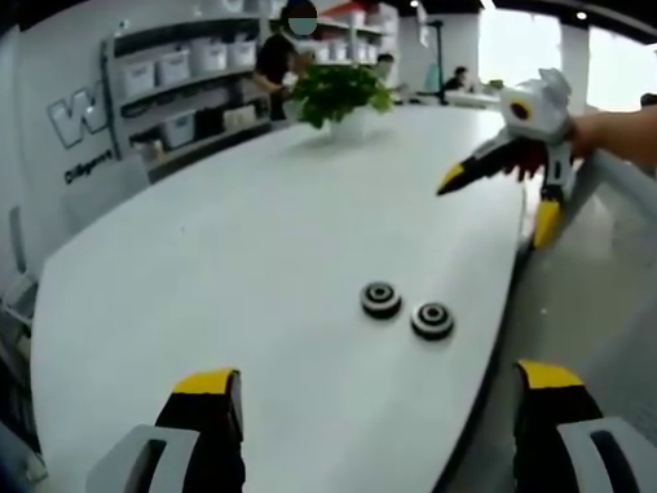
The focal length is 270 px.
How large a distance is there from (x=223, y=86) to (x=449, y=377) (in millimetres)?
2915

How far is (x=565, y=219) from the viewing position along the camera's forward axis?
0.829 ft

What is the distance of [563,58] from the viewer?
2.368m

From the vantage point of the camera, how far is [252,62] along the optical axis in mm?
1977

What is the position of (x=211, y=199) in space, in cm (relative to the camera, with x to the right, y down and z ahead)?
(-30.3, -11.6, 65.5)

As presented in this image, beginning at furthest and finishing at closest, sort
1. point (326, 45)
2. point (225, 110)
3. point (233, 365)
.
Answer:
1. point (326, 45)
2. point (225, 110)
3. point (233, 365)

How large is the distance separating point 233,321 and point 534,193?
62.2 cm

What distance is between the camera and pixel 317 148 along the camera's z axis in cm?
91.5

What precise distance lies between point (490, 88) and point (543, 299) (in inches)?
166.96

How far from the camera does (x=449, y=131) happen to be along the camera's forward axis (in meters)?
0.963

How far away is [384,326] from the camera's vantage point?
0.273 m

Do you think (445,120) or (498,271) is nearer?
(498,271)

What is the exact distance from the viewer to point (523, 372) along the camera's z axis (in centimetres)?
8.0

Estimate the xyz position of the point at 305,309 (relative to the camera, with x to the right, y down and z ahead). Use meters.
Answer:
(-0.027, 0.073, 0.312)

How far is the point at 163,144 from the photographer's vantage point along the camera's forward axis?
6.300 feet

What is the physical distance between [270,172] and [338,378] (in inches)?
25.27

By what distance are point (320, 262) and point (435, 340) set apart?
0.630 feet

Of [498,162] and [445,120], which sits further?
[445,120]

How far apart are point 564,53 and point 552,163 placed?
4980 millimetres

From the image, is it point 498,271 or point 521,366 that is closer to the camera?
point 521,366

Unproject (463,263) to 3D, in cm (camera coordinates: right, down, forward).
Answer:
(17.6, 2.3, 32.9)

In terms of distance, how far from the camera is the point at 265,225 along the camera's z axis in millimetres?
493

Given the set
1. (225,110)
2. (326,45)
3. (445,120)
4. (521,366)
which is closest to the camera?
(521,366)
